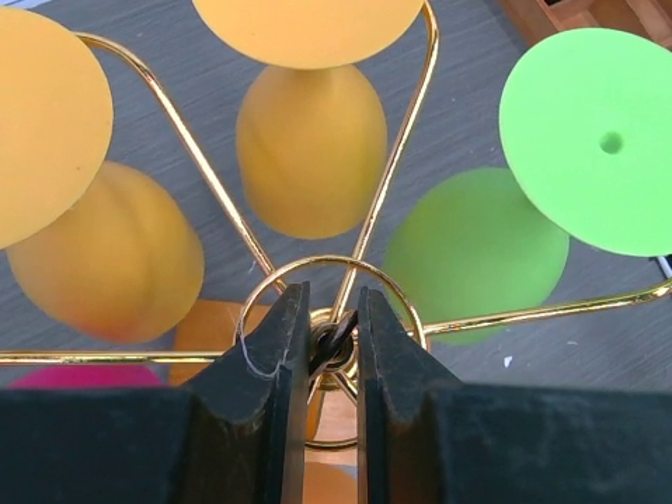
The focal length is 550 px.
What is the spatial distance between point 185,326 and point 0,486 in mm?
432

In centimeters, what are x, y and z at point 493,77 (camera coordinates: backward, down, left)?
(-56.1, -18.0, -16.2)

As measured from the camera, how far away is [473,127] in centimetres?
54.5

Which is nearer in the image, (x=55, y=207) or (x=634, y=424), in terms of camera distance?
(x=634, y=424)

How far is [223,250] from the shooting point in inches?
19.23

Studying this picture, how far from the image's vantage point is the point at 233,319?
1.491ft

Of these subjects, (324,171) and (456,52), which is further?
(456,52)

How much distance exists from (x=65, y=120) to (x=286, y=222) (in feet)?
0.490

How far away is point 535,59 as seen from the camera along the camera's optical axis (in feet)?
0.538

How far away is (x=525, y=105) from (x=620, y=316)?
423 millimetres

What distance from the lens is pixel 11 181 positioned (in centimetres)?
14.0

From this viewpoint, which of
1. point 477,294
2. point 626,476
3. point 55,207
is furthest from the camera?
point 477,294

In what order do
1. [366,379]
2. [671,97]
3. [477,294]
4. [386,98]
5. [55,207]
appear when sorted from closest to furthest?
[366,379], [55,207], [671,97], [477,294], [386,98]

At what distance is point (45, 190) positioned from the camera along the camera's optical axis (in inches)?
5.52

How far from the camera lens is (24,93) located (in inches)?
5.77

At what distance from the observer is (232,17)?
159 mm

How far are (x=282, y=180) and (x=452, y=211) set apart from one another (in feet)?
0.259

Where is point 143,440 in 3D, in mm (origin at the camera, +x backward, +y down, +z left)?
(-34, 11, 12)

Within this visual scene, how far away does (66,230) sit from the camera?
20.0 cm

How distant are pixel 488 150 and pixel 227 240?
0.268 metres

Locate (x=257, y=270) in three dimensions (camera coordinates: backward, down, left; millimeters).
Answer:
(-488, 16, 69)

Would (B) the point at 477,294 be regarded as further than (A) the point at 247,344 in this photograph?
Yes

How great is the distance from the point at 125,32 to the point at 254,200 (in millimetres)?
348
